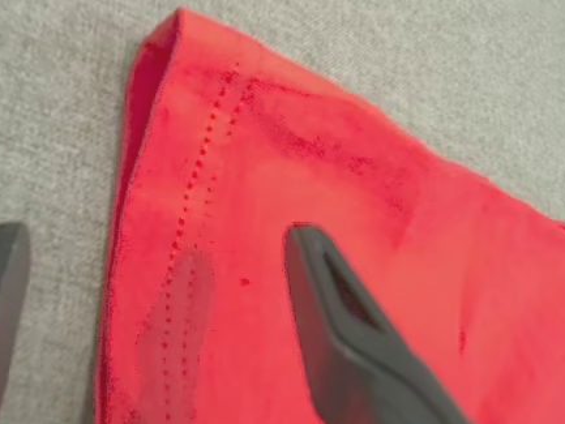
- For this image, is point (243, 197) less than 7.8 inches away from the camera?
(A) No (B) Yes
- B
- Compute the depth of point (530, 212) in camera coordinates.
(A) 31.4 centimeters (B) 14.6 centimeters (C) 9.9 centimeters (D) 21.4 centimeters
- D
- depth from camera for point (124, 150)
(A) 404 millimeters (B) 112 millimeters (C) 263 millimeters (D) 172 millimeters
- B
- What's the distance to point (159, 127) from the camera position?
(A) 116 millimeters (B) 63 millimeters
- A
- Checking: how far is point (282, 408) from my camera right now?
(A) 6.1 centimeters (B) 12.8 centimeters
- B
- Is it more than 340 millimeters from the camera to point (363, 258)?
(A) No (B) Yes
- A
